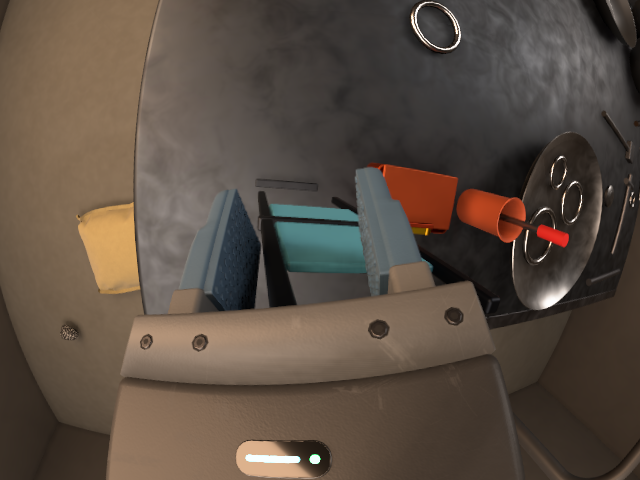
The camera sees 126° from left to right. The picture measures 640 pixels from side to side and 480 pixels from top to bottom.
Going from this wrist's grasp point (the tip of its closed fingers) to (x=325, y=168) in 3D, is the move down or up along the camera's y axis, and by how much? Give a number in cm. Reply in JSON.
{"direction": "up", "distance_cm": 9.9}

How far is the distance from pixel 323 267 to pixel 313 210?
122 mm

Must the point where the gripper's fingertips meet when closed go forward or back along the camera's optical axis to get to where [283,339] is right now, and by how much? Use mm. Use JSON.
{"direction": "back", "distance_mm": 67}

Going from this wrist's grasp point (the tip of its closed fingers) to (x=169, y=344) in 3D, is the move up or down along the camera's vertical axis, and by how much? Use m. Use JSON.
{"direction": "down", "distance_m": 0.040}

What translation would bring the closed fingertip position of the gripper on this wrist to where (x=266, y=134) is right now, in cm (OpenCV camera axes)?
(-7.2, -14.5, 28.1)

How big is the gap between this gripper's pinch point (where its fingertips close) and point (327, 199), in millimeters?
337

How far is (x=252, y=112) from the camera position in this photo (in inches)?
15.61

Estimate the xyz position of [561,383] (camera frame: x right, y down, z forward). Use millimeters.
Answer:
(2602, 1546, 2100)

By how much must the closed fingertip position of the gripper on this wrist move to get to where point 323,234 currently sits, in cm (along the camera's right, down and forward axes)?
(1.0, 1.0, 4.0)

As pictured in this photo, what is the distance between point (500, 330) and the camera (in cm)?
186.8

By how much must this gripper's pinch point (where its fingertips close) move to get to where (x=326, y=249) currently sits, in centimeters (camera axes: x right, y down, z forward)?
(1.1, 1.8, 1.4)

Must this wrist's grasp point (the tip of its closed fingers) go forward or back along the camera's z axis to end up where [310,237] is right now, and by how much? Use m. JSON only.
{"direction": "forward", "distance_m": 0.031}

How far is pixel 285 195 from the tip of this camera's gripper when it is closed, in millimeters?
323

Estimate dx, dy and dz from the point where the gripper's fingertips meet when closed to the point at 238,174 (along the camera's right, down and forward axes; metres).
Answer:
(-0.115, -0.086, 0.289)

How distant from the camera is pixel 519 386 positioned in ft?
7.601

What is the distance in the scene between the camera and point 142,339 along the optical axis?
6.7 centimetres

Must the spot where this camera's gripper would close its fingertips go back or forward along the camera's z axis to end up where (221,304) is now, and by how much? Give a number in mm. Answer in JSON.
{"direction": "back", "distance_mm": 41}

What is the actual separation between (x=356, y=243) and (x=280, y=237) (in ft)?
0.137

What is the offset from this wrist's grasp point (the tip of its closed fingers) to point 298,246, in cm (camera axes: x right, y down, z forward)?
(-0.3, 1.6, 1.3)

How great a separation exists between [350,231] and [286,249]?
0.061 meters
